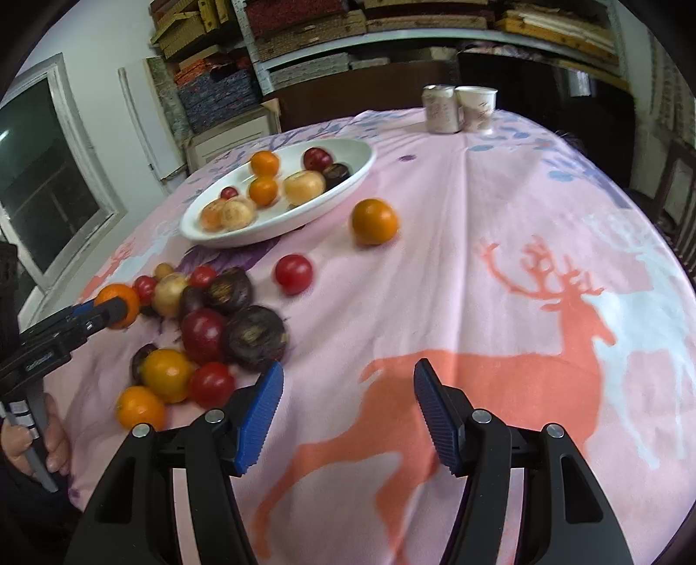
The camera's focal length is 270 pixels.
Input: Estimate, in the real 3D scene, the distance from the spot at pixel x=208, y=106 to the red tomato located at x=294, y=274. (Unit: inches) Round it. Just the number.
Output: 65
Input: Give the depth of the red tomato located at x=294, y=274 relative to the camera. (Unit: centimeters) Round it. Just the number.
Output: 18
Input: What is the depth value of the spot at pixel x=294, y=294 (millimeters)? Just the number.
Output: 190
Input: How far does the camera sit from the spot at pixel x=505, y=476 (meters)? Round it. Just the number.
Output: 0.05
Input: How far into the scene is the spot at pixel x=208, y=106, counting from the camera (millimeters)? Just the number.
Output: 1123
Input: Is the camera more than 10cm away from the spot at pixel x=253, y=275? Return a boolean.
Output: true
